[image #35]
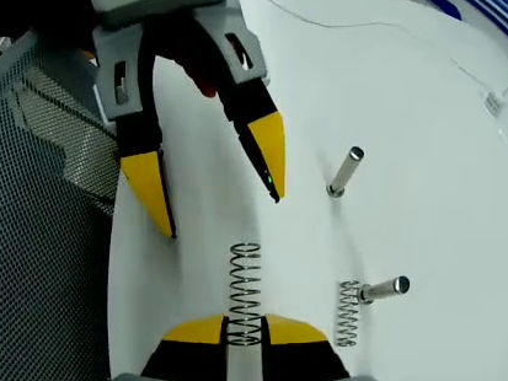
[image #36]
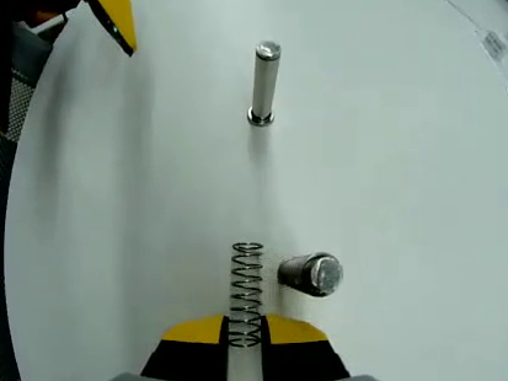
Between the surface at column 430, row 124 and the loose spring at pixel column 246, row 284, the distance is 180 millimeters.
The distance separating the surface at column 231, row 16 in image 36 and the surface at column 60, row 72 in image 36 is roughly 165 millimeters.
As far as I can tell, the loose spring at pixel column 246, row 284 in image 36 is 129 millimeters from the camera.
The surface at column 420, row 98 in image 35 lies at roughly 300 millimeters from the camera.
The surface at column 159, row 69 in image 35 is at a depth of 310 millimeters.
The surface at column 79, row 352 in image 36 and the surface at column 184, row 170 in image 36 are 133 millimeters apart.
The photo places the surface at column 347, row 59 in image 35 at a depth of 329 millimeters.
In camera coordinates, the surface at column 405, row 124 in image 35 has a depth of 272 millimeters.
